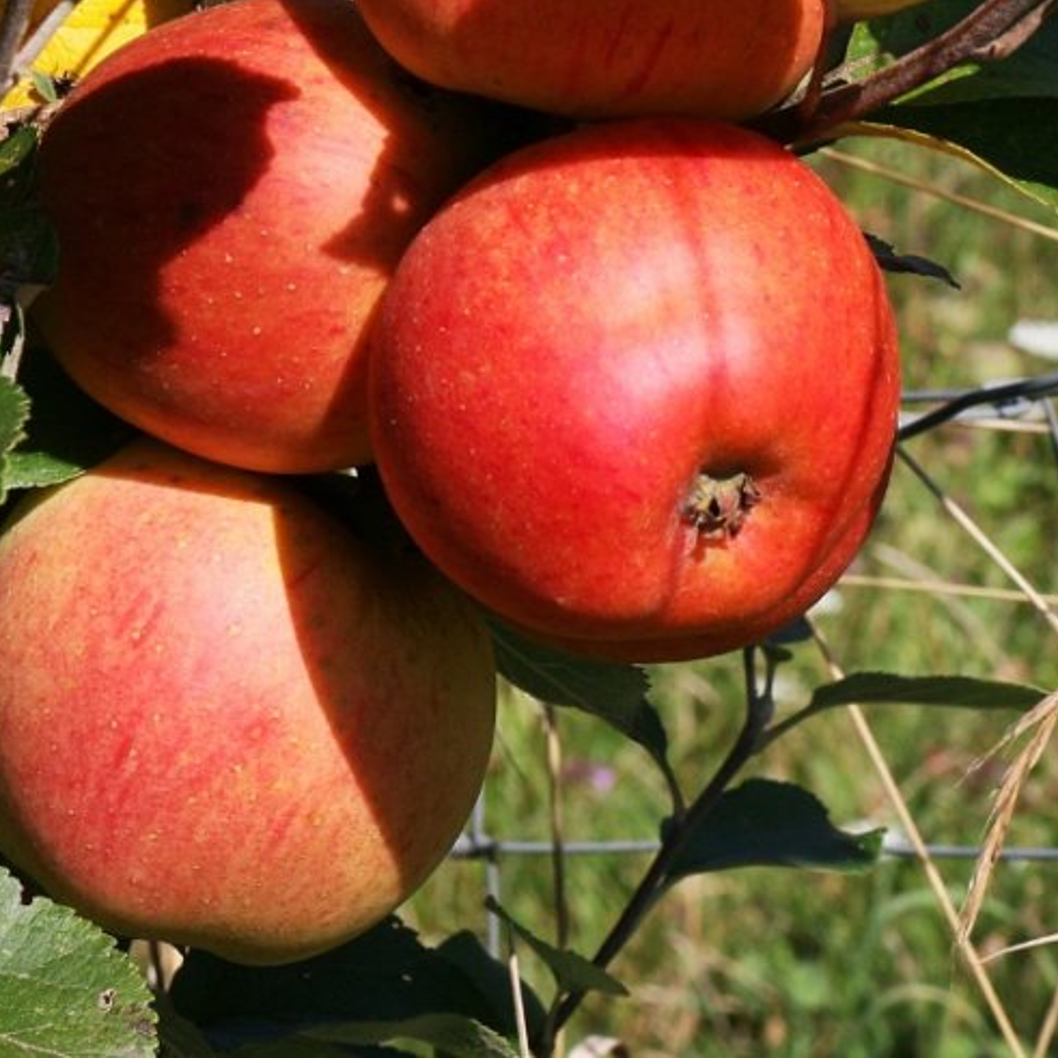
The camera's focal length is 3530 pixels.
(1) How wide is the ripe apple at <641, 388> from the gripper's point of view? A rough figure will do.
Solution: Approximately 73 mm.
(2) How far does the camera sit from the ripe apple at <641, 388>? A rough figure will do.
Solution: Approximately 472 mm.
